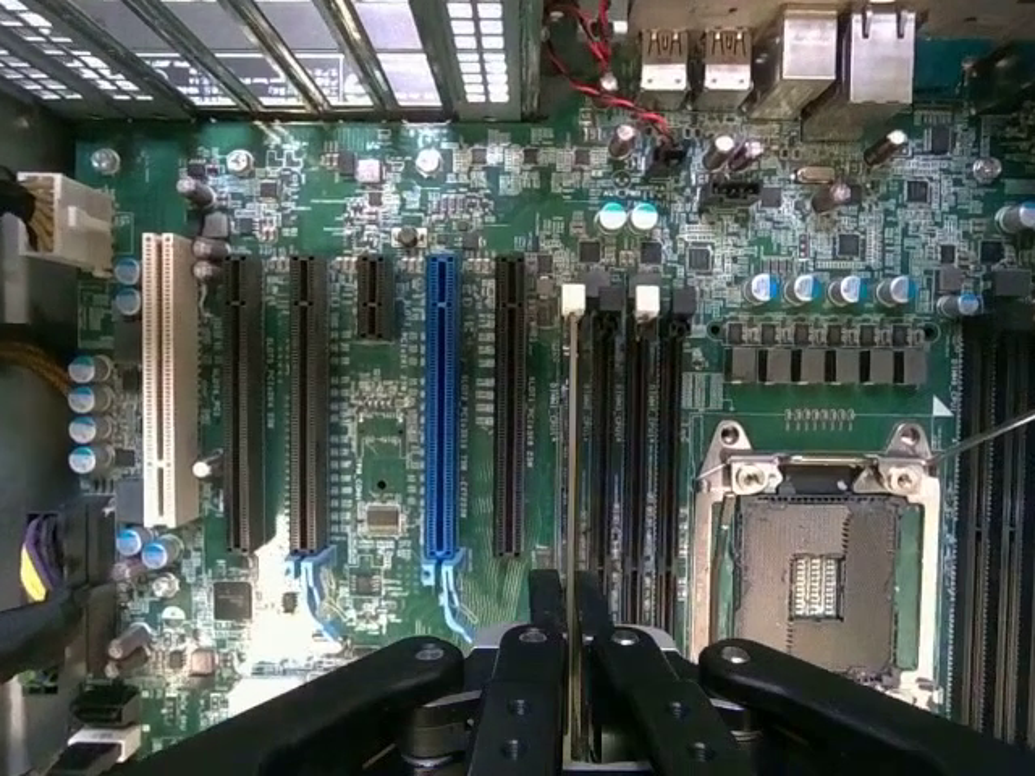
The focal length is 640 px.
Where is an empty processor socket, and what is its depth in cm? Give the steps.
Pixel: (819, 566)
Edges: (736, 578), (893, 586)
Span in pixels = sqrt((893 - 736)^2 + (586 - 578)^2) = 157 px
Physical span ≈ 4.9 cm
Depth = focal length * physical span / span in pixels = 640 * 4.9 / 157 = 20.0 cm
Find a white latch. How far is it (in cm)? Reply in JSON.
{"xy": [573, 299], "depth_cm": 17.9}
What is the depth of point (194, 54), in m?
0.158
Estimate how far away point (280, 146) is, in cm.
19.6
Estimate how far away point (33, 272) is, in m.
0.184
